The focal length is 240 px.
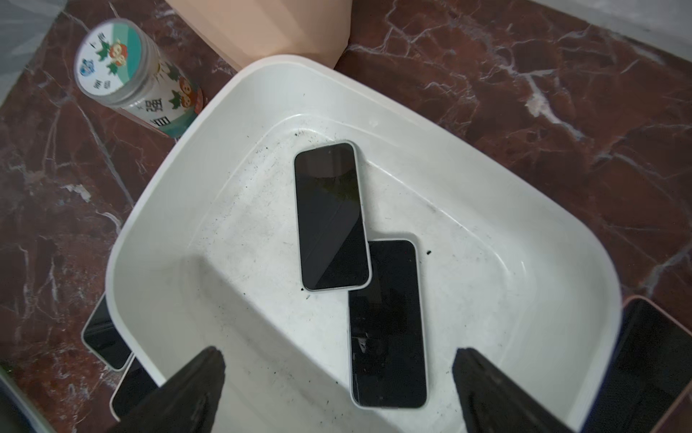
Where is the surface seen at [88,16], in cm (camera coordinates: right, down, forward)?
(-38.5, -29.0, 37.3)

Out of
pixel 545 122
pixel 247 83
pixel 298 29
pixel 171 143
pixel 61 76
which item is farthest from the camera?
pixel 61 76

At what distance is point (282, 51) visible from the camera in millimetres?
224

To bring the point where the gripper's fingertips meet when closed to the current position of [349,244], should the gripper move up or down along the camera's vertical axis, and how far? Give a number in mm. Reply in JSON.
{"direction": "up", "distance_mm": 26}

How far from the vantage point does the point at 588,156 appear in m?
0.245

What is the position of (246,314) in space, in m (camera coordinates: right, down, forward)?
(-0.102, 0.100, 0.269)

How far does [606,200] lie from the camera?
238 mm

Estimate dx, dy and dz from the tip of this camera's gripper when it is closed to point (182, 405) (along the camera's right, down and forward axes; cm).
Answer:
(-4.5, 0.0, -2.5)

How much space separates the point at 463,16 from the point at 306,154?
0.237m

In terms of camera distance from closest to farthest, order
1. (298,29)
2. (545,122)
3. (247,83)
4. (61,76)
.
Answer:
(298,29) → (247,83) → (545,122) → (61,76)

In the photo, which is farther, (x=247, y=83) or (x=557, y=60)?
(x=557, y=60)

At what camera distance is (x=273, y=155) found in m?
0.293

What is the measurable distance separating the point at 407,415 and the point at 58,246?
482 mm

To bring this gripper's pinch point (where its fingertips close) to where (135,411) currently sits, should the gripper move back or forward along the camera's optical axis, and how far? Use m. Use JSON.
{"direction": "back", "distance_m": 0.032}

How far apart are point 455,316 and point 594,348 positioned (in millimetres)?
98

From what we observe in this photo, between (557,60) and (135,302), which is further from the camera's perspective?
(557,60)

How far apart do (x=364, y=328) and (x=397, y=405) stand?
0.232ft

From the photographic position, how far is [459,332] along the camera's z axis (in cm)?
24.3

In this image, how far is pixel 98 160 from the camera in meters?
0.337

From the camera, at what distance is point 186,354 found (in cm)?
21.8

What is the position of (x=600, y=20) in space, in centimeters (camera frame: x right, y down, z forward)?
(28.1, -19.7, 26.0)

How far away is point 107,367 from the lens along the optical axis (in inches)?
11.73

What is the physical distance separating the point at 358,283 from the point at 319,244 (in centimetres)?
5.4

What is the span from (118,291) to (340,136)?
0.828 ft

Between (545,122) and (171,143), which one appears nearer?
(545,122)

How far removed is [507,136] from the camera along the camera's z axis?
0.259m

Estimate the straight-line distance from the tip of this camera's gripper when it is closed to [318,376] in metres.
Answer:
0.188
